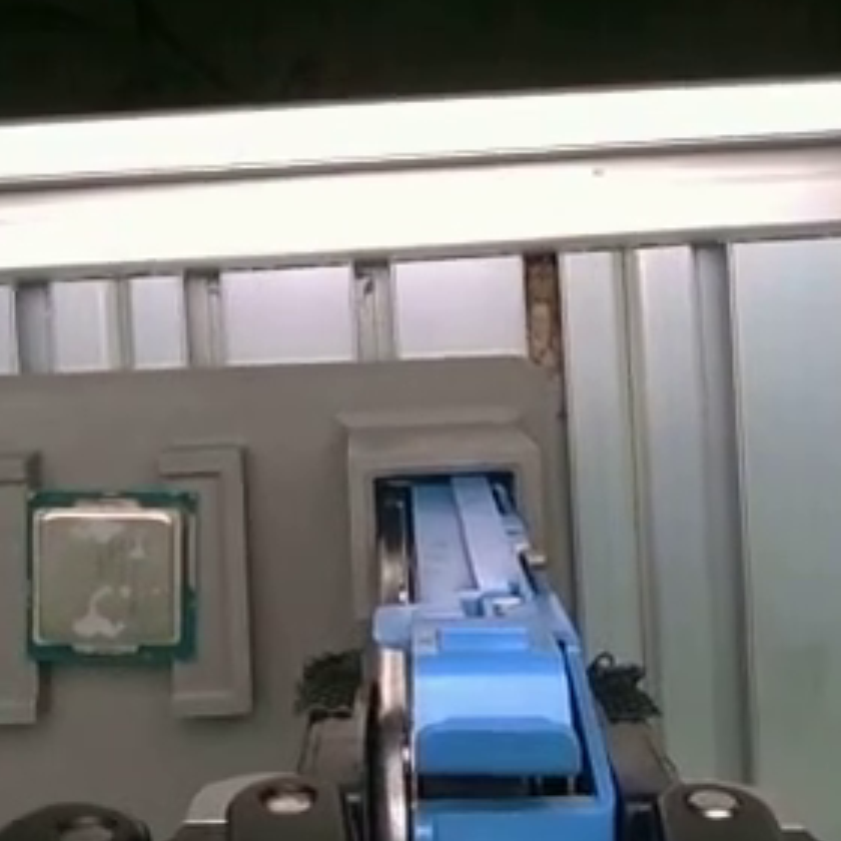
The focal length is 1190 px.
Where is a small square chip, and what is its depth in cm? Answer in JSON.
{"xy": [112, 596], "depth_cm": 25.9}
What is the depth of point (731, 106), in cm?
28.1
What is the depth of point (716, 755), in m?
0.282
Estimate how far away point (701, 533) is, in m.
0.282
